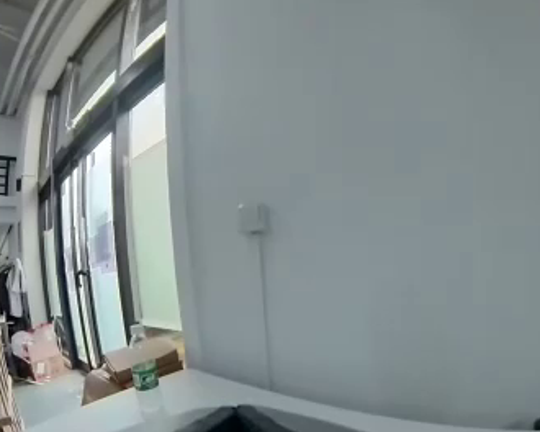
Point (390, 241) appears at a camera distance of 58.1 cm.
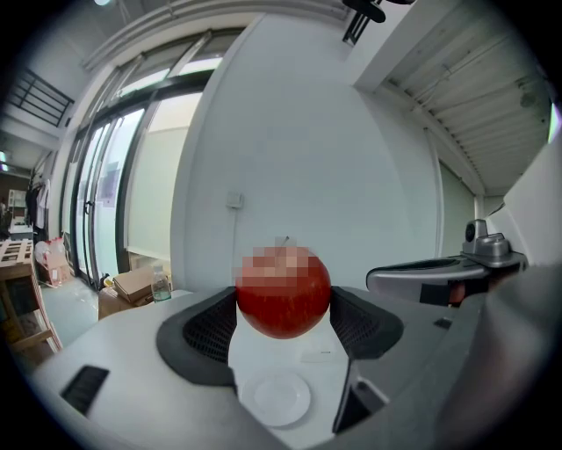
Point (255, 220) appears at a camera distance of 68.8 cm.
